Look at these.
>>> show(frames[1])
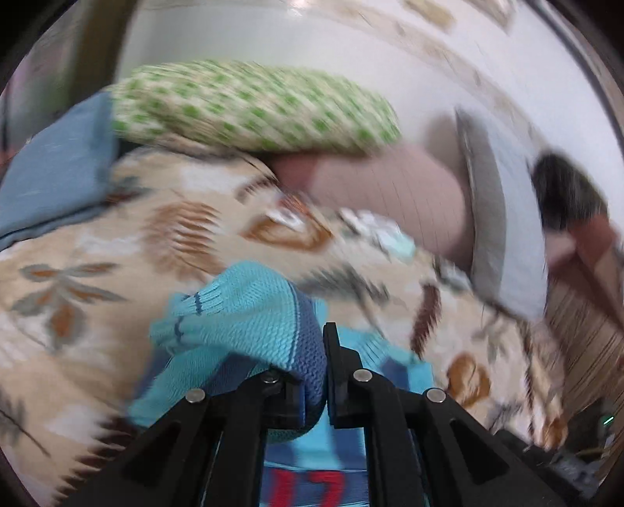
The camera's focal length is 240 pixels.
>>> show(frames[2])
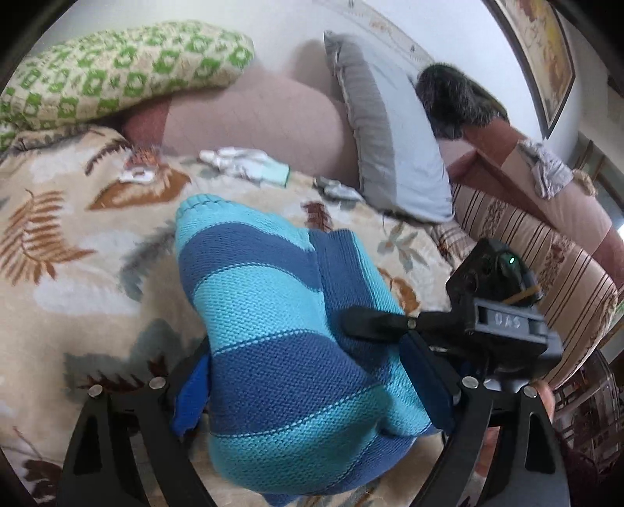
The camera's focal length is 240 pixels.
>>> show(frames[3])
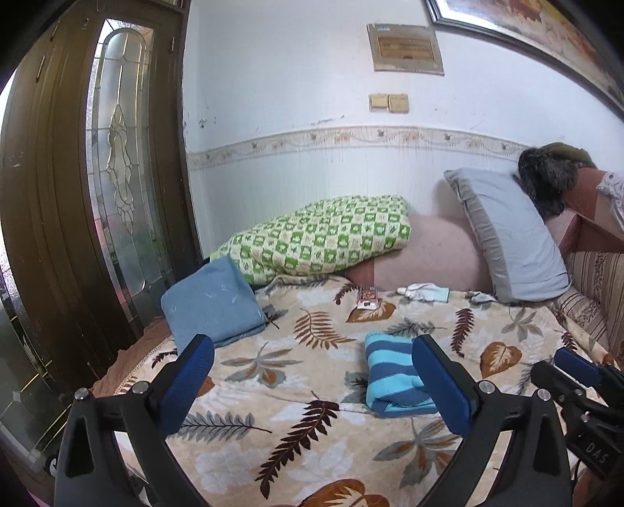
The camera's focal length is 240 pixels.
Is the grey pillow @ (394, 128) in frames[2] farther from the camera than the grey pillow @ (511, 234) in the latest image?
no

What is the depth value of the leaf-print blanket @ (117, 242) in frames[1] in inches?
9.0 inches

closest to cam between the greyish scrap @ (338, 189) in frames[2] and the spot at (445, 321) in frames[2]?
the spot at (445, 321) in frames[2]

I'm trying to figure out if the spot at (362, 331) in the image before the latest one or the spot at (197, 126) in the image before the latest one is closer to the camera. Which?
the spot at (362, 331) in the image before the latest one

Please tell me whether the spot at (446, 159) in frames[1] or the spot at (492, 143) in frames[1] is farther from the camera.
the spot at (446, 159) in frames[1]

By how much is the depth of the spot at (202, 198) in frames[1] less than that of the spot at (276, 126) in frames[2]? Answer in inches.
3.1 inches

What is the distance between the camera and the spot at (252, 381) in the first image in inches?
3.1 inches

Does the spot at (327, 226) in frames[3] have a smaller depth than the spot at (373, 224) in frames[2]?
no

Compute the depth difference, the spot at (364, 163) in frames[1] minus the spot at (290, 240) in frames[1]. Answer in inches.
3.5 inches

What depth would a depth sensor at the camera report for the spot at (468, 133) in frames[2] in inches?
25.6 inches

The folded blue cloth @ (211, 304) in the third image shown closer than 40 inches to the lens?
yes

